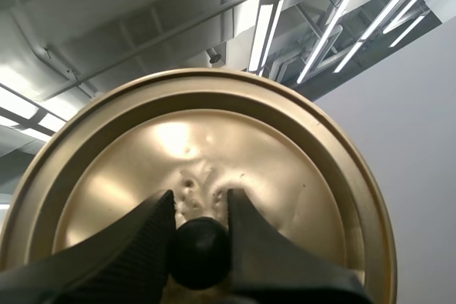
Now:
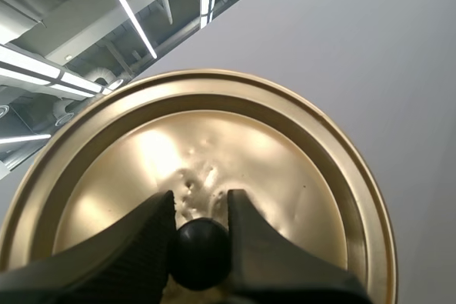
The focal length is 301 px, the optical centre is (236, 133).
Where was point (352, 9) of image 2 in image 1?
[388, 131]
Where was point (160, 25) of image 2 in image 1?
hidden
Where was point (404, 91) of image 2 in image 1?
[444, 213]
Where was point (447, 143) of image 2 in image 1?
out of view
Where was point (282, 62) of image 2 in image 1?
hidden
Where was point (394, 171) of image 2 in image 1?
[440, 298]
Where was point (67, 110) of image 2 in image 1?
hidden
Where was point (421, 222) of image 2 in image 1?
out of view
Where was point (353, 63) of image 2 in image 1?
[390, 180]
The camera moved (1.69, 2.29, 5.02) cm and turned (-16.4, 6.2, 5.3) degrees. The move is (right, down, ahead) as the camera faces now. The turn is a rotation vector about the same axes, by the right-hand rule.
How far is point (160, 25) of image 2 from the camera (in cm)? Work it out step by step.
In image 1: hidden, so can't triangulate
Depth ≈ 402.6 cm
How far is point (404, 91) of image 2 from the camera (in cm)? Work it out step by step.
In image 1: (444, 213)
Lens distortion: small
Without the rotation = (444, 213) rotated by (16.4, -6.2, -5.3) degrees = (397, 107)
Shift in y = 107 - 91 = 16 px
Pixels from centre = 107 - 133 = -26 px
Depth = (focal length × move down - pixels from centre × move ahead) / shift = (301 × 2.29 - (-26) × 5.02) / 16 = (689.29 - (-130.52)) / 16 = 819.81 / 16 = 51.2 cm
